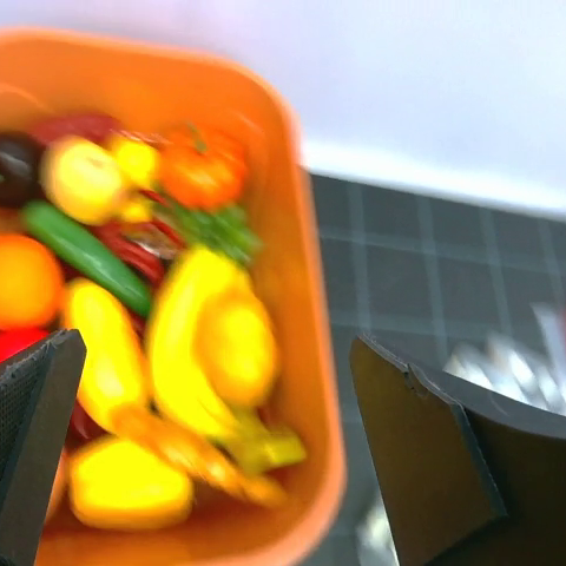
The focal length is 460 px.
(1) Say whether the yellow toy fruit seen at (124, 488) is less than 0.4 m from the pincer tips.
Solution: Yes.
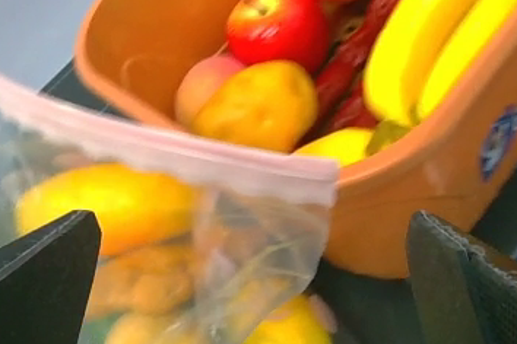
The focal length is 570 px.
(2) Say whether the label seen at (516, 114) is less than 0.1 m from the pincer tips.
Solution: No.
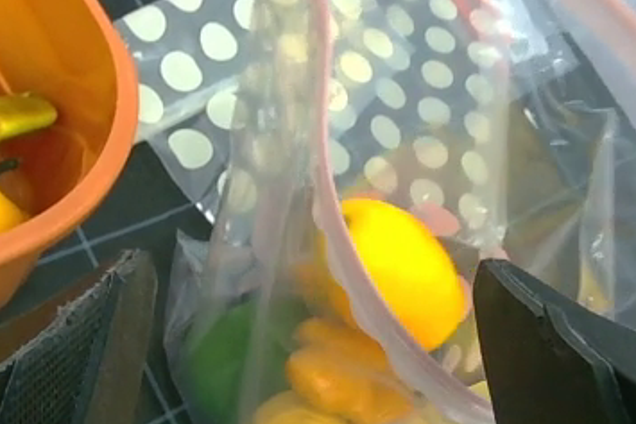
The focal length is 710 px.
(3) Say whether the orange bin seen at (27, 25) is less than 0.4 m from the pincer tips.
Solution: Yes.
